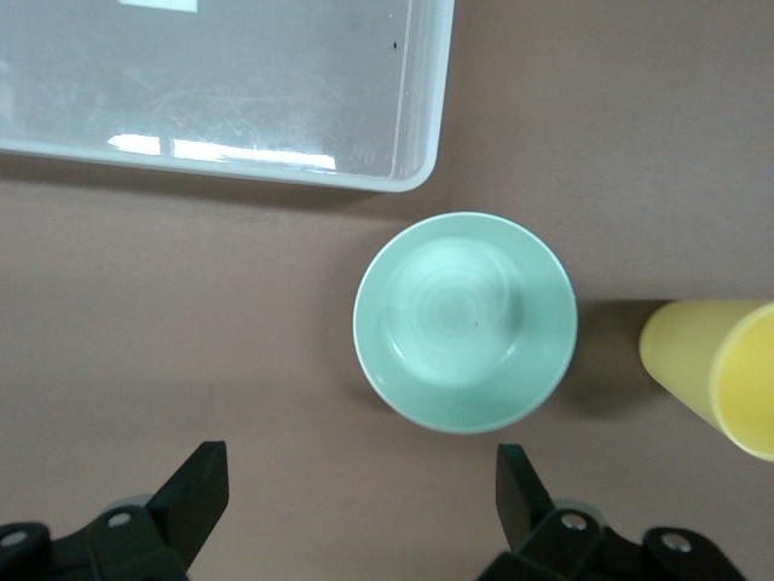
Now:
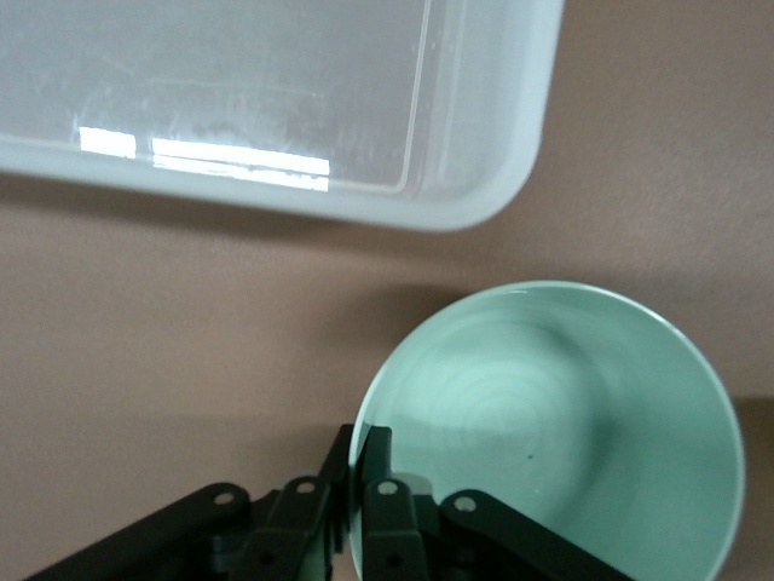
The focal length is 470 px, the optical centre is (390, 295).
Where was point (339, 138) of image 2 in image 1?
[353, 149]
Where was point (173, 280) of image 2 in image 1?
[256, 237]
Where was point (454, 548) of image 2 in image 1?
on the gripper
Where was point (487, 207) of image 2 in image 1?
[423, 182]
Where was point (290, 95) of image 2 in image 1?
[323, 124]
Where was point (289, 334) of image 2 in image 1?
[326, 267]
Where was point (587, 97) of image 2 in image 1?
[499, 120]
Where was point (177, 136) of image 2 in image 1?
[257, 150]
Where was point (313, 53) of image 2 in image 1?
[336, 99]
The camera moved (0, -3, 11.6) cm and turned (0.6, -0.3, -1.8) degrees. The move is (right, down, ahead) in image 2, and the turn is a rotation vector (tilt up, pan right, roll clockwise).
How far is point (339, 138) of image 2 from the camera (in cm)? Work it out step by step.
Same point in image 1: (353, 149)
Lens distortion: small
Corrected for the turn = (353, 149) rotated by (-0.6, 0.3, 1.8) degrees = (360, 153)
Disparity in x = 360 - 339 = 21 px
Pixels from centre = 360 - 390 = -30 px
Depth = (focal length · move right - pixels from centre · move ahead) / disparity = (470 · 0 - (-30) · 11.6) / 21 = (0 - (-348)) / 21 = 348 / 21 = 16.6 cm
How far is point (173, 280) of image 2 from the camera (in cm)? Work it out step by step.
Same point in image 1: (256, 237)
Lens distortion: small
Corrected for the turn = (256, 237) rotated by (-0.6, 0.3, 1.8) degrees = (261, 238)
Disparity in x = 261 - 173 = 88 px
Pixels from centre = 261 - 390 = -129 px
Depth = (focal length · move right - pixels from centre · move ahead) / disparity = (470 · 0 - (-129) · 11.6) / 88 = (0 - (-1496.4)) / 88 = 1496.4 / 88 = 17.0 cm
